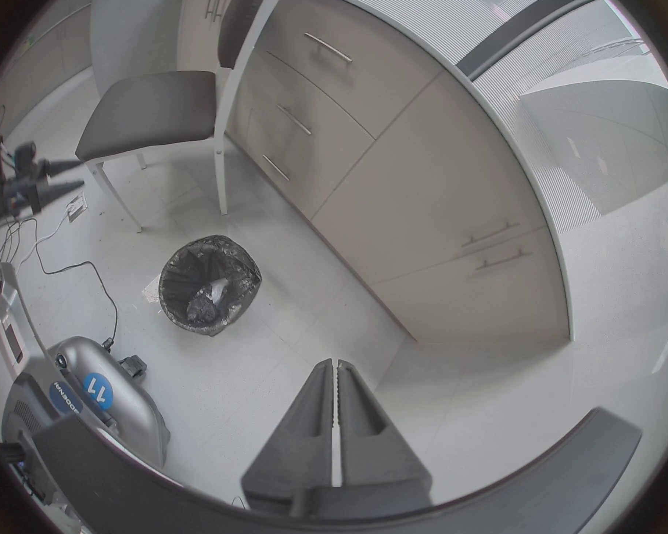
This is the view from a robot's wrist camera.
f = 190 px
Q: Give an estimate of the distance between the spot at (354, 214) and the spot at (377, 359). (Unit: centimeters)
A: 71 cm
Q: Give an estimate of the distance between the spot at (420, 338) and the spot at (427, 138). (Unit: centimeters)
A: 84 cm
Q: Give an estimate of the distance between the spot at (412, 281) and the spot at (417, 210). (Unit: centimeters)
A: 28 cm
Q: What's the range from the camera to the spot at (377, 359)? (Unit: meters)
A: That's 0.90 m.
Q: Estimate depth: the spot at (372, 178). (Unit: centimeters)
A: About 48 cm from the camera.
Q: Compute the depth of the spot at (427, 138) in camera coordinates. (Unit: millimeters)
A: Estimated at 332 mm.
